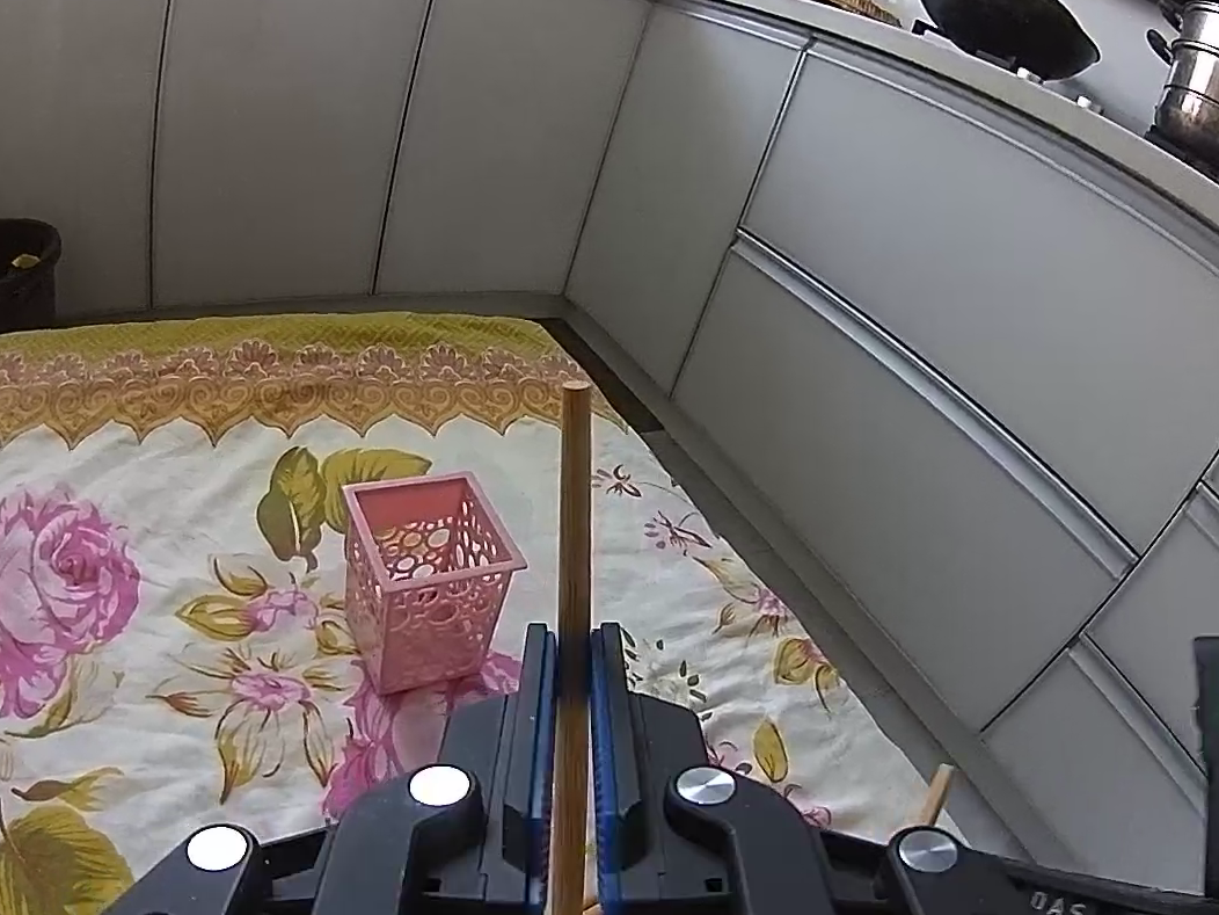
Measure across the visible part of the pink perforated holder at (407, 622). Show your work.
Physical size ≈ 11.8 cm
Edges: (422, 476), (446, 679)
Size in the image = √((446 − 422)² + (679 − 476)²) = 204 px
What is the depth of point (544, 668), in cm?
10.9
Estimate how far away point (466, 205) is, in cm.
120.3
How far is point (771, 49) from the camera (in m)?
0.896
